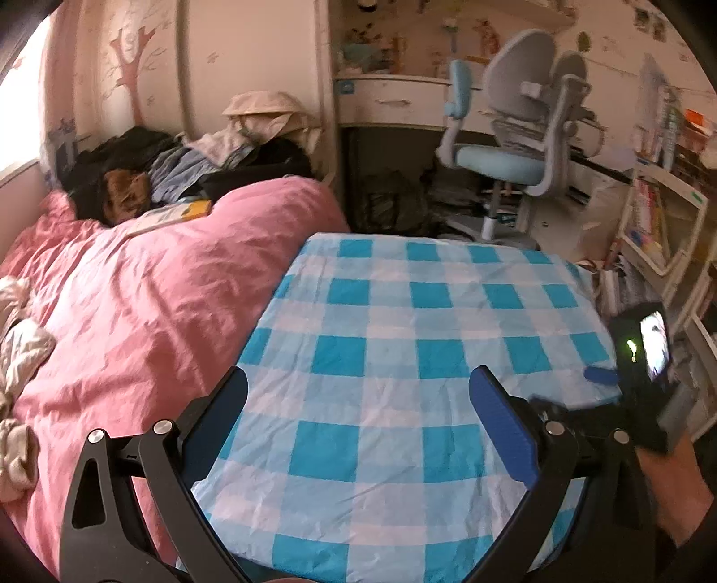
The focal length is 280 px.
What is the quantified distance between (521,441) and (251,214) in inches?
20.80

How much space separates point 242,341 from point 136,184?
862 mm

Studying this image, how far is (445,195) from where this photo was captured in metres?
1.333

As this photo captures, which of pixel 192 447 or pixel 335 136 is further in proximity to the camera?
pixel 335 136

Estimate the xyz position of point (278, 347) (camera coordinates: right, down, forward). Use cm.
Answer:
(-8.9, 6.2, 30.0)

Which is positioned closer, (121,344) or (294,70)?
(121,344)

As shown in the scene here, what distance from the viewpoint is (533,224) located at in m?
1.033

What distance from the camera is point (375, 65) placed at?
37.71 inches

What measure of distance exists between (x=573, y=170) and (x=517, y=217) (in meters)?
0.433

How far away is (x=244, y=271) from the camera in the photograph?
1.239 ft

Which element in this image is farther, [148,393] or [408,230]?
[408,230]

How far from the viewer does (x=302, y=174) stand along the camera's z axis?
0.789 meters

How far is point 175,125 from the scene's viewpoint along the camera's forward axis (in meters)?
0.840

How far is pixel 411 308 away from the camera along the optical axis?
35.1cm

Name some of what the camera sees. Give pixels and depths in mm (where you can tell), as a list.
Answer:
- pink duvet [135, 314]: 278 mm
- blue-grey desk chair [516, 148]: 624 mm
- lit screen [650, 350]
- blue-and-white checked plastic cloth [403, 323]: 331 mm

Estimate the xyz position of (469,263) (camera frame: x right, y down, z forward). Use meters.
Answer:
(0.184, -0.047, 0.426)

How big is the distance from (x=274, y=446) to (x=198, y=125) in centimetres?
123.3

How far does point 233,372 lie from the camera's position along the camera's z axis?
0.100 metres
